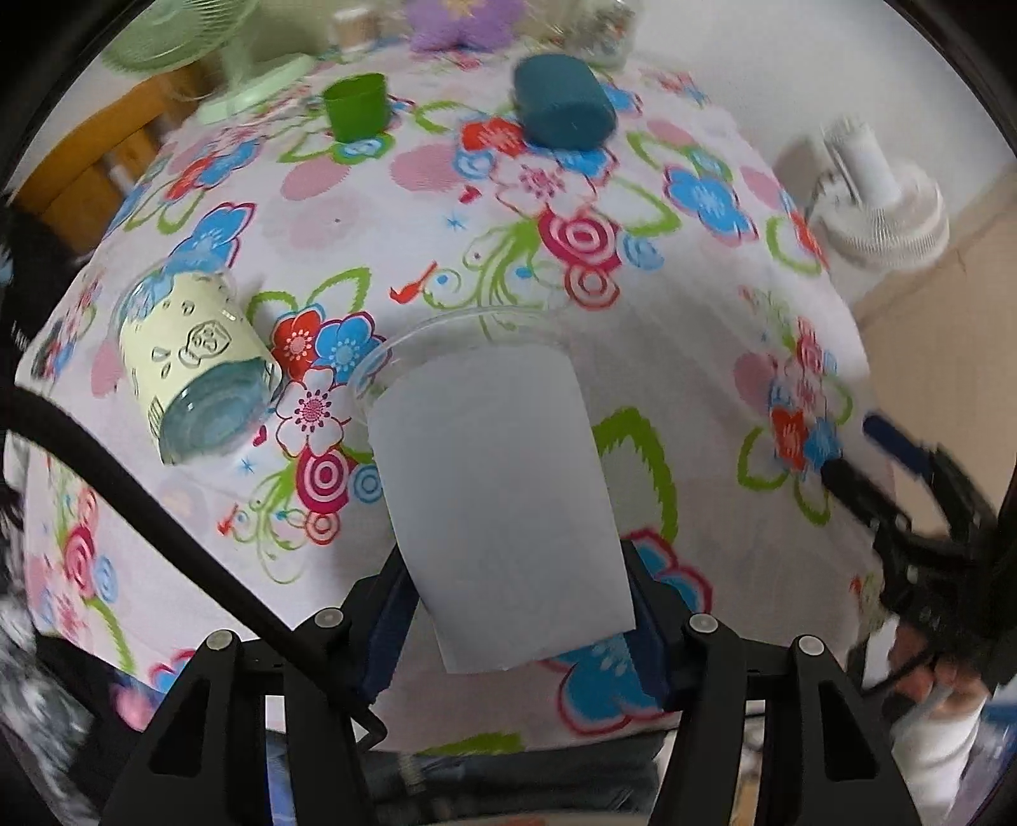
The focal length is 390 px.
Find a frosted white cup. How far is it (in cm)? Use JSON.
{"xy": [471, 403], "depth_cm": 9.6}
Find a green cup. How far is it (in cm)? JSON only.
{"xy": [358, 124], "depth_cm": 20.3}
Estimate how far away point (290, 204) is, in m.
0.196
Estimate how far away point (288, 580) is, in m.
0.144
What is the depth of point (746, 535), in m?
0.164
